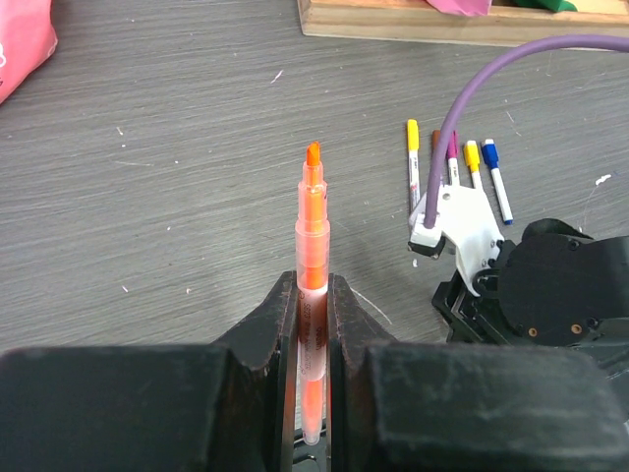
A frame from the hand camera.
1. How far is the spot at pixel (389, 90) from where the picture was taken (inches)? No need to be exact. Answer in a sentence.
The spot at pixel (389, 90) lies at roughly 19 inches from the camera.
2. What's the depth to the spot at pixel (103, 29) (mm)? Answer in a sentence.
The depth of the spot at pixel (103, 29) is 427 millimetres.
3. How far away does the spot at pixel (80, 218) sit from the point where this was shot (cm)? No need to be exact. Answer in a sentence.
Seen from the camera, the spot at pixel (80, 218) lies at a depth of 36 centimetres.
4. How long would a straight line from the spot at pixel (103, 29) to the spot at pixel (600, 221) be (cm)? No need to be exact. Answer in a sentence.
The distance separating the spot at pixel (103, 29) and the spot at pixel (600, 221) is roughly 64 centimetres.
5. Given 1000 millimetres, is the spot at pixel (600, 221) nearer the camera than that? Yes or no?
yes
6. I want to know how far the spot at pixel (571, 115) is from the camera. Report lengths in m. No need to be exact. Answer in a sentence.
The camera sees the spot at pixel (571, 115) at a depth of 0.53 metres.
